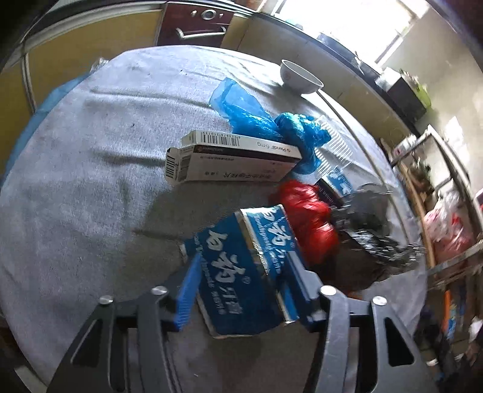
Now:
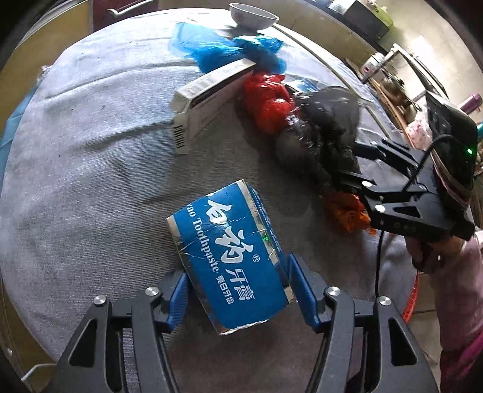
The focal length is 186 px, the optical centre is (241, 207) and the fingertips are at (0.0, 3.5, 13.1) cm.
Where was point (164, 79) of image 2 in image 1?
[196, 119]
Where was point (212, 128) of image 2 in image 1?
[216, 186]
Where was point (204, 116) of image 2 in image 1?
[211, 171]
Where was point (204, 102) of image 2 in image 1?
[214, 156]
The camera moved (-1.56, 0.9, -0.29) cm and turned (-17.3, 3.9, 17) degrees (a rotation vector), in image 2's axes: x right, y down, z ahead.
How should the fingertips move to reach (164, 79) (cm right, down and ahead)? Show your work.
Same point in image 1: (196, 119)
Lens distortion: too large to triangulate
Depth by eye ≈ 15.9 cm
Right of the camera ≈ -8.6 cm
Down from the camera ≈ -14.4 cm
From the fingertips = (right, down, depth) - fingertips = (-8.6, -14.4, 15.9) - (0.0, 3.5, 13.1) = (-8.6, -17.9, 2.8) cm
Between the fingers? no
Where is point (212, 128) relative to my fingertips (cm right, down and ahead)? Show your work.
Same point in image 1: (216, 186)
Lens distortion: too large to triangulate
Depth by eye ≈ 15.8 cm
Right of the camera ≈ -2.7 cm
Down from the camera ≈ -7.2 cm
From the fingertips = (right, down, depth) - fingertips = (-2.7, -7.2, 15.8) - (0.0, 3.5, 13.1) = (-2.7, -10.7, 2.7) cm
Between the fingers? no
